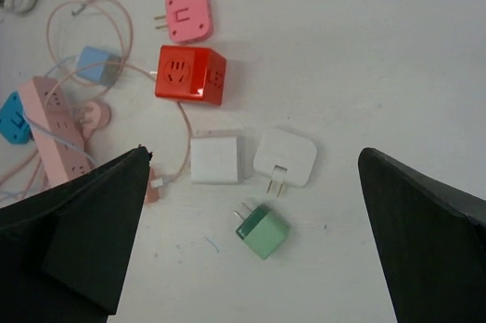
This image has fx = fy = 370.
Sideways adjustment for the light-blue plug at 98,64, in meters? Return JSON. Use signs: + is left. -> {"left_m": 0.196}
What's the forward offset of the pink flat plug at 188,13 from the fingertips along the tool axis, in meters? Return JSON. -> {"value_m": 0.296}
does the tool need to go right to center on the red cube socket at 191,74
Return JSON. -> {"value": false}
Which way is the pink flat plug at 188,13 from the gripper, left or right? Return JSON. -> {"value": "left"}
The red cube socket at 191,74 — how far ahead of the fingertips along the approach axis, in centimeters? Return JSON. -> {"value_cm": 20.0}
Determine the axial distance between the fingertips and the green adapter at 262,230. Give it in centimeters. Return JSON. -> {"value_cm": 7.1}
